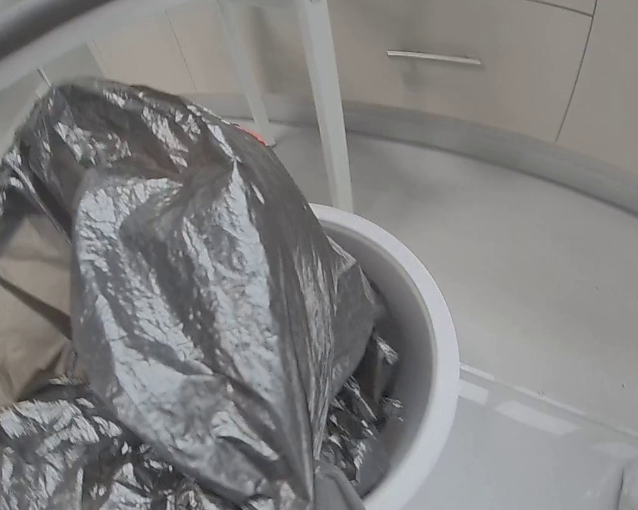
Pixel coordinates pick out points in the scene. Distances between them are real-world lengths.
**Question:** For the log: distance between the spot at (535, 56) and the spot at (581, 289)? Roughly is fine.
**Answer:** 14 inches

**Question:** What is the depth value of the spot at (274, 53)? Roughly is fine.
**Answer:** 24 inches

**Question:** what depth is the spot at (581, 289) at
Roughly is fine.
**Answer:** 17 inches

**Question:** Which is more close to camera, the spot at (578, 124) or the spot at (493, 484)?
**Answer:** the spot at (493, 484)

**Question:** Camera-to-spot at (535, 56) range? Roughly is fine.
**Answer:** 16 inches

**Question:** From this vantage point, how far off is the spot at (427, 106)? Roughly is fine.
**Answer:** 22 inches

**Question:** Please tell me the depth of the spot at (526, 129) as seen from the camera. Roughly is fine.
**Answer:** 20 inches

